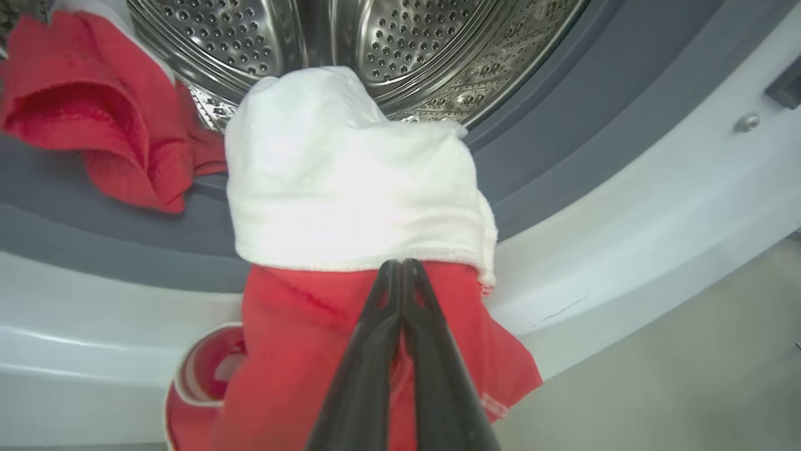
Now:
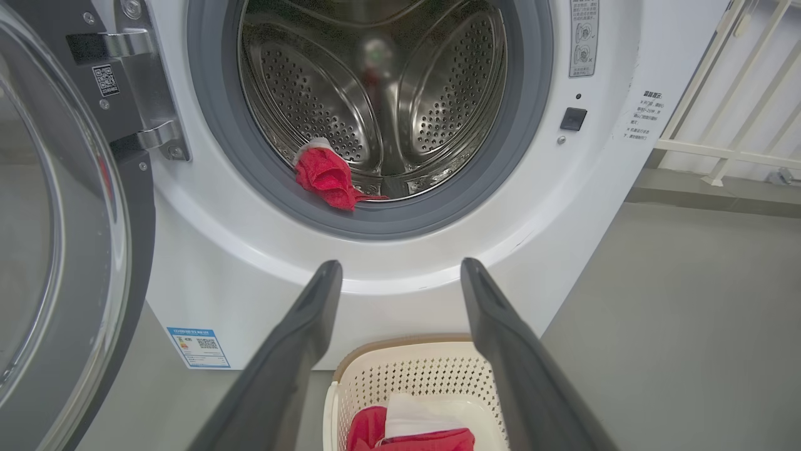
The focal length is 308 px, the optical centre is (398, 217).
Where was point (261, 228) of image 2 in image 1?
out of view
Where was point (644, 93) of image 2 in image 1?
out of view
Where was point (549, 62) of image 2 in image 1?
out of view
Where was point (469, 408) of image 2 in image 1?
out of view
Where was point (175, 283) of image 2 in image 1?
out of view
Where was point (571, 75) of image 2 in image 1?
out of view
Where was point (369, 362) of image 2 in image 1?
out of view
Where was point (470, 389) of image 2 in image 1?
out of view
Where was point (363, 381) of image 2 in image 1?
out of view
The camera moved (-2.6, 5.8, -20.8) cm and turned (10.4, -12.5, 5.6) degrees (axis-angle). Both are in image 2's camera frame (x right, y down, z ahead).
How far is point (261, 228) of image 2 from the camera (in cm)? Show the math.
Match in image 1: out of view, so can't triangulate
Depth by eye ≈ 34.2 cm
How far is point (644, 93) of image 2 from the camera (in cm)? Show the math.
Match in image 1: out of view, so can't triangulate
Depth by eye ≈ 26.0 cm
